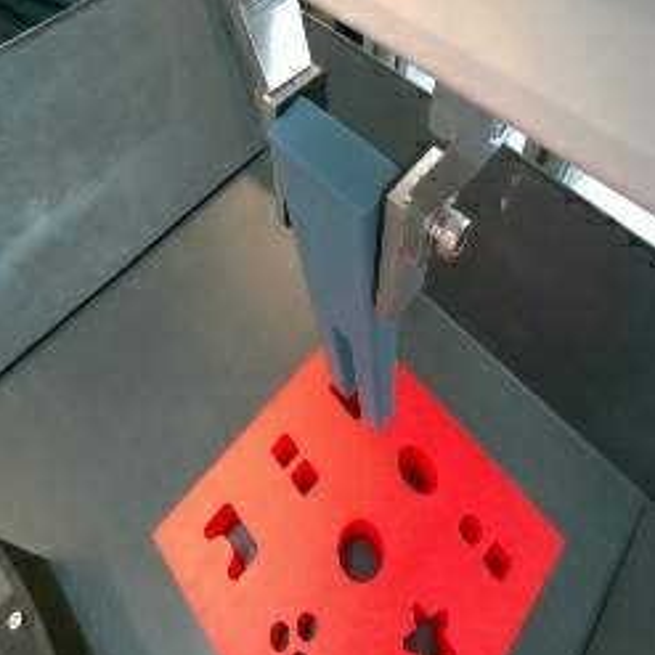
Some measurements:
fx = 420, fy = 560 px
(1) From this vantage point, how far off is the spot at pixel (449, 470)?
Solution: It's about 34.3 cm away.
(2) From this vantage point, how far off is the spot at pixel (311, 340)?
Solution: It's about 45.2 cm away.
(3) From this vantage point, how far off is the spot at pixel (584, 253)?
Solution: It's about 32.0 cm away.
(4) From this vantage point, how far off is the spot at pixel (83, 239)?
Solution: It's about 47.3 cm away.
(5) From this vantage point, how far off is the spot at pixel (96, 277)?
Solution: It's about 48.0 cm away.
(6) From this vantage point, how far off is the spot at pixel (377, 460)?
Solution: It's about 34.7 cm away.
